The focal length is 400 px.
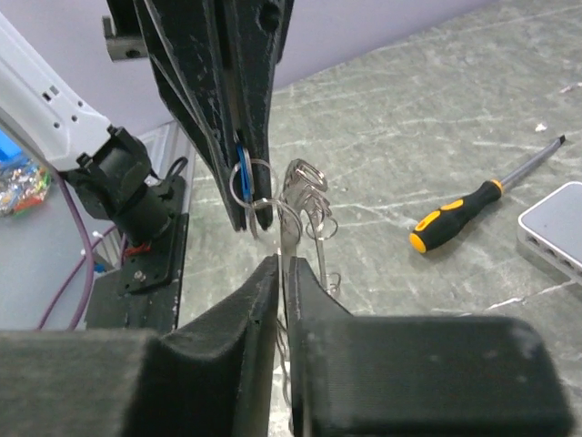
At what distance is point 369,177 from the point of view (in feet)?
1.52

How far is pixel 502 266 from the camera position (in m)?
0.33

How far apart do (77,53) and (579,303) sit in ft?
2.45

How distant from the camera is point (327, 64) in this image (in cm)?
69.9

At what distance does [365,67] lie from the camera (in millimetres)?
640

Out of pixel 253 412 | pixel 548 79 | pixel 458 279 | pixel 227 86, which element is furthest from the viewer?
pixel 548 79

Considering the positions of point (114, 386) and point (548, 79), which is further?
point (548, 79)

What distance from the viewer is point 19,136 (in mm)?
389

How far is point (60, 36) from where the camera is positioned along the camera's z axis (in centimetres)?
62.5

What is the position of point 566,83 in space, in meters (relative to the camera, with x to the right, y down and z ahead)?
(0.324, -0.158, 0.448)

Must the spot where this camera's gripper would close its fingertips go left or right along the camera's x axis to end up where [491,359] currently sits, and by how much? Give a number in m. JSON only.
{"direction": "right", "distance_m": 0.018}

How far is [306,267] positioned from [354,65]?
605 millimetres

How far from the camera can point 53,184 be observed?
2.469 ft

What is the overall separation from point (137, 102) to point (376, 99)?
43.5 centimetres

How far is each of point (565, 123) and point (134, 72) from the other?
0.64 m

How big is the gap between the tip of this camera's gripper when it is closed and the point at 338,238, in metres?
0.27

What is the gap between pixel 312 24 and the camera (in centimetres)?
64.9

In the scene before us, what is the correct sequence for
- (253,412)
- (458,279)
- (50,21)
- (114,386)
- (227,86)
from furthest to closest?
1. (50,21)
2. (458,279)
3. (227,86)
4. (253,412)
5. (114,386)

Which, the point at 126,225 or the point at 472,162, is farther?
the point at 126,225

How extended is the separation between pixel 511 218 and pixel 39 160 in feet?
1.56

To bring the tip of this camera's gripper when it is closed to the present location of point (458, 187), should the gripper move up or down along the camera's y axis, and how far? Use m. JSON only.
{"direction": "up", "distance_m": 0.051}

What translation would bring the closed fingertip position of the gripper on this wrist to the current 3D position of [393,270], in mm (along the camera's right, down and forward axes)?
(98, 31, 219)

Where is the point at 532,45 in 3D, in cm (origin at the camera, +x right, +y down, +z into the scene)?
(32.7, -23.5, 52.0)

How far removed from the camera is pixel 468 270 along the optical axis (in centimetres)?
34.0

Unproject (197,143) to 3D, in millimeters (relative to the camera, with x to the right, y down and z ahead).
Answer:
(-41, -33, 176)

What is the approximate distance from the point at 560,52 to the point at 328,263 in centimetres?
41.0

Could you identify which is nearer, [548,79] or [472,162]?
[472,162]
